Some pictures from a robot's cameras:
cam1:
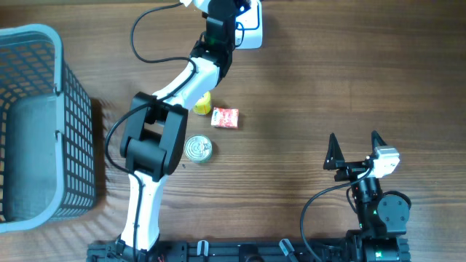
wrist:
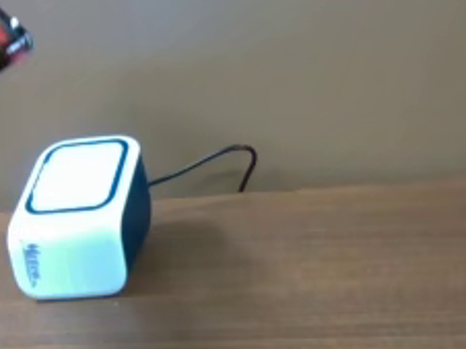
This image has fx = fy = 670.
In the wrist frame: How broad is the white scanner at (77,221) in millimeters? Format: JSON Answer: {"answer_mm": 101}
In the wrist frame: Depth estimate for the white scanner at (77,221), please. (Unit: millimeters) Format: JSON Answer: {"answer_mm": 490}
